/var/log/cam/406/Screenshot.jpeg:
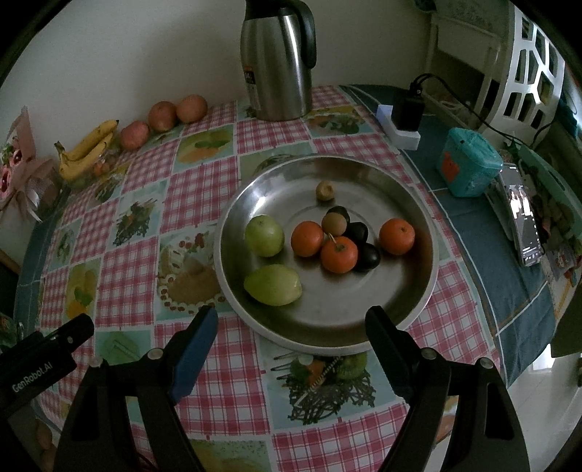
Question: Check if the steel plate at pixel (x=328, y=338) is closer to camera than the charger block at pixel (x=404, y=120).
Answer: yes

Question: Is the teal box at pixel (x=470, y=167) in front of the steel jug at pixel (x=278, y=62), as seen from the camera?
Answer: yes

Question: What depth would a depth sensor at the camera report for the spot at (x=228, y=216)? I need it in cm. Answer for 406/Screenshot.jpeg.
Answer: Somewhere near 23.6 centimeters.

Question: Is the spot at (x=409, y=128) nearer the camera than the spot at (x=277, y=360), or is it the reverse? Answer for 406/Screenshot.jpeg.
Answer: The spot at (x=277, y=360) is closer to the camera.

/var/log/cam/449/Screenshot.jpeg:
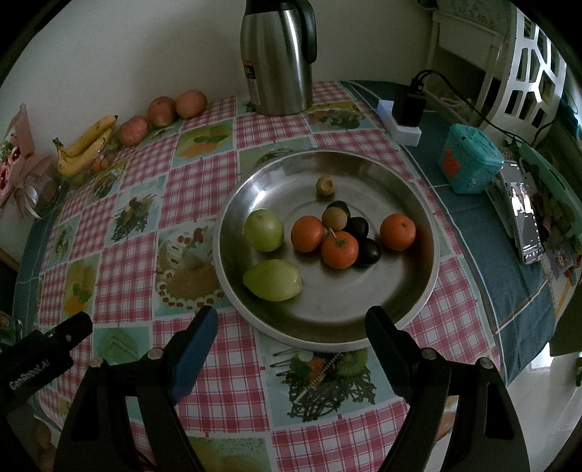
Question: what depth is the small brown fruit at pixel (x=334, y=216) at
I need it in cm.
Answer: Somewhere near 21.1 centimeters.

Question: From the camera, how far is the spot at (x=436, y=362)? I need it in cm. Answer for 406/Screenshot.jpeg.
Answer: Maybe 6.1 centimeters.

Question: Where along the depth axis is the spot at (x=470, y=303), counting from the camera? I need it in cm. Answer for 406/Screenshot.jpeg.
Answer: Depth: 18.8 centimeters.

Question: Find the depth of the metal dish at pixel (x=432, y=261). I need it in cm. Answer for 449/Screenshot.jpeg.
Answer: Depth: 18.5 centimeters.

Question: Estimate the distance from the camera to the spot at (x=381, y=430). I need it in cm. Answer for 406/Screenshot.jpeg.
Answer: It's roughly 13.9 centimeters from the lens.

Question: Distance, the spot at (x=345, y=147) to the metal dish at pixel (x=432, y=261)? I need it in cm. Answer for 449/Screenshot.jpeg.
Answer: Estimated: 21.3 centimeters.

